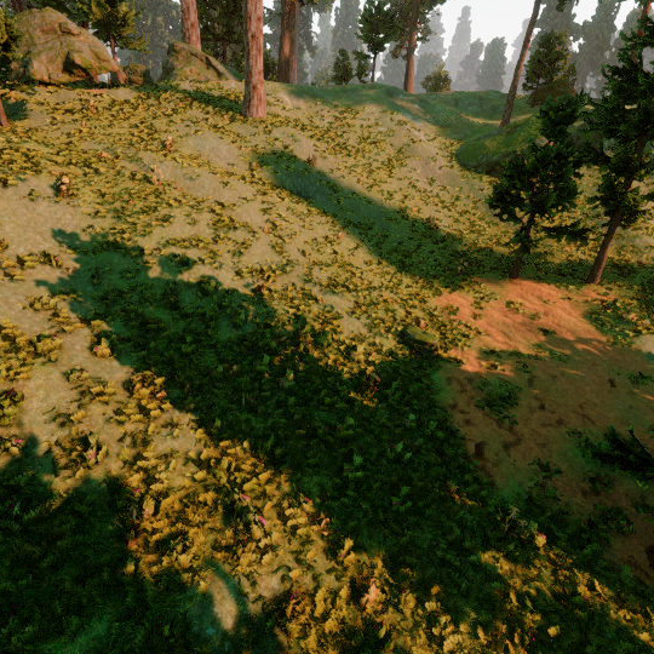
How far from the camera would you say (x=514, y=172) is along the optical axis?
60.5ft

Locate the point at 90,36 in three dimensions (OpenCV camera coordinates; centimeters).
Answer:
(-1581, -1937, 2423)

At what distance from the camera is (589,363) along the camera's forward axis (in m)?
15.9

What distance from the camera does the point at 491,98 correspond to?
136 ft

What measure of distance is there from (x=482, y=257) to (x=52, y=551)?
23.2 m

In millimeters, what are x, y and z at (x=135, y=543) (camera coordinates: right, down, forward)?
(-3378, 3776, 6756)

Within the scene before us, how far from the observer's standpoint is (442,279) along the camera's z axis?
2092 centimetres

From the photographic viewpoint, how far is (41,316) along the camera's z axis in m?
9.95

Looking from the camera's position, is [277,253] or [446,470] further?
[277,253]

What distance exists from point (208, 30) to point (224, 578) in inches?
2386

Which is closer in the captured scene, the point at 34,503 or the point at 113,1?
the point at 34,503

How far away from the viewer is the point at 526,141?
27.8 meters

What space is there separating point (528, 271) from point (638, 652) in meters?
17.8

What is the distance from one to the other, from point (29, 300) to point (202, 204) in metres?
8.87

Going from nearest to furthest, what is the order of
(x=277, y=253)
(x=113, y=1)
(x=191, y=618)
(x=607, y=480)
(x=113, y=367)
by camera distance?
(x=191, y=618) < (x=113, y=367) < (x=607, y=480) < (x=277, y=253) < (x=113, y=1)

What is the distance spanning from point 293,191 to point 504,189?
1112cm

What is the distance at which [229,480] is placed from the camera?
8.75m

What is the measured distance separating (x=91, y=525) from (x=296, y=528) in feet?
12.7

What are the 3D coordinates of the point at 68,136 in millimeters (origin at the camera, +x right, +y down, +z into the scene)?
(-12618, -9311, 17830)

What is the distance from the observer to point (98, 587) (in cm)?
585

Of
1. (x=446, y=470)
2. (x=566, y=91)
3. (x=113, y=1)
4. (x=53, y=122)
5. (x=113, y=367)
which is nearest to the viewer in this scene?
(x=113, y=367)

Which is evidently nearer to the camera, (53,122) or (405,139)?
(53,122)

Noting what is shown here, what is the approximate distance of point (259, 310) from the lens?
14.2 m
